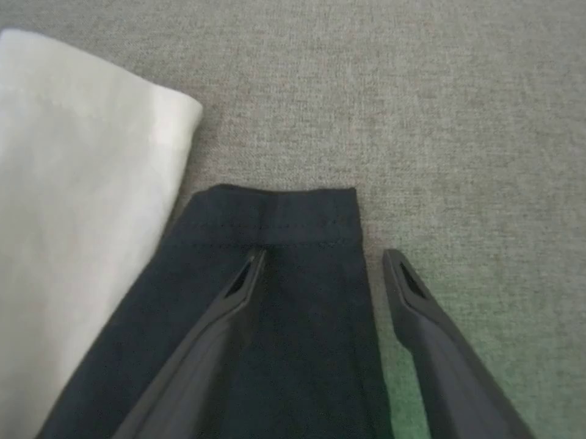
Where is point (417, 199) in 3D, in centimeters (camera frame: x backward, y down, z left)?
(-10.5, -0.7, -4.5)

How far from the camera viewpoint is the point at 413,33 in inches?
5.03

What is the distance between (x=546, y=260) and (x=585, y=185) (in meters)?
0.04

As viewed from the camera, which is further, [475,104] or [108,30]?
[108,30]

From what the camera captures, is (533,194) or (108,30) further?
(108,30)

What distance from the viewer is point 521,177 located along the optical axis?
0.11 metres

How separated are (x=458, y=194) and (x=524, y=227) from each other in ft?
0.09

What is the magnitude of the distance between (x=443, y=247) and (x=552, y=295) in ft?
0.14

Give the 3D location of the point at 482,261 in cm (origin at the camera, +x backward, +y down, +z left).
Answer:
(-9.8, 1.5, -6.6)

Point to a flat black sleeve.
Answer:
(278, 305)

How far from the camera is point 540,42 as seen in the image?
0.410 ft

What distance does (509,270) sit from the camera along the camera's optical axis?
9.7 centimetres

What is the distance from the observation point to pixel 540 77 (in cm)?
11.9

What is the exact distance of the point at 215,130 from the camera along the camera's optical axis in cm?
12.0

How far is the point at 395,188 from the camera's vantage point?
0.350 ft

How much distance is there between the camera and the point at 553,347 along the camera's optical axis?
90mm

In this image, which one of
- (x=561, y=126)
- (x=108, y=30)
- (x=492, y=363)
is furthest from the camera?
(x=108, y=30)

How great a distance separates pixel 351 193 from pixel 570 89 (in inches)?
4.42
